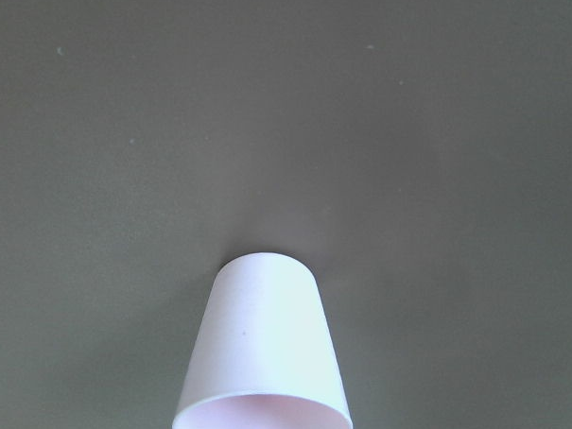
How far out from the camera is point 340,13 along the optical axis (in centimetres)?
15.6

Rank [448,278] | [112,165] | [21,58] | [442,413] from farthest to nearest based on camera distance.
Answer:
[442,413] → [448,278] → [112,165] → [21,58]

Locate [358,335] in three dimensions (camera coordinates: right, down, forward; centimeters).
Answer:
(4.8, 8.1, 29.2)

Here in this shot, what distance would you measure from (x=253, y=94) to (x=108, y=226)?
4.10 inches

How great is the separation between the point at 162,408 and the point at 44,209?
21.8 cm

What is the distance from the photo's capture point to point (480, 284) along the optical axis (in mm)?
259

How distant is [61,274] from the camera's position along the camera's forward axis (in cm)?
24.4

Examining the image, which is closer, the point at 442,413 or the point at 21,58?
the point at 21,58

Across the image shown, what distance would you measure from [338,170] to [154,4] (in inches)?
3.94

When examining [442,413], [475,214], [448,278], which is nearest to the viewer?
[475,214]

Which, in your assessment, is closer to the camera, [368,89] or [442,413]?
[368,89]

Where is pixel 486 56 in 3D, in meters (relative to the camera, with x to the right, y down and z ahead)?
(0.076, -0.060, 0.168)

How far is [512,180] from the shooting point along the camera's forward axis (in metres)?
0.21

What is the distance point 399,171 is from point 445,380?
0.21 metres

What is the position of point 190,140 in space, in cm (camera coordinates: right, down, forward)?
(-4.1, -3.2, 18.8)

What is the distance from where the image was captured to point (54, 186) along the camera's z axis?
0.666ft

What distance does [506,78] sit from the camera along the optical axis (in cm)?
17.4

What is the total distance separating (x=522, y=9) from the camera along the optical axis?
157 millimetres

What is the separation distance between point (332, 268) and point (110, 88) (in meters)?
0.14

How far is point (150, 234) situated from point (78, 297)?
0.238 feet

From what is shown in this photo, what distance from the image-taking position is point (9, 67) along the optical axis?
6.50 inches

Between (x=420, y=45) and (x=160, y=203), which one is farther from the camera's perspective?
(x=160, y=203)

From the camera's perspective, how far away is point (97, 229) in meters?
0.22
